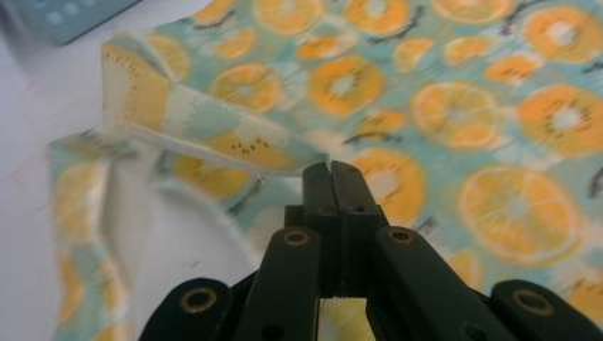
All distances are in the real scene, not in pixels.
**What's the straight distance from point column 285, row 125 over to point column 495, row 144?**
Just about 12.1 cm.

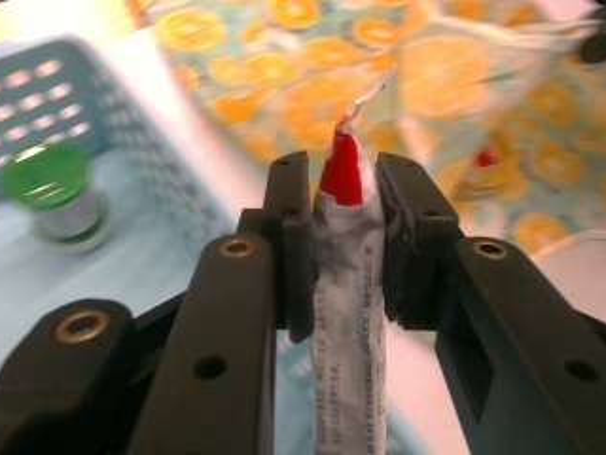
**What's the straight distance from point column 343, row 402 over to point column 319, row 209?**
Just about 4.8 cm.

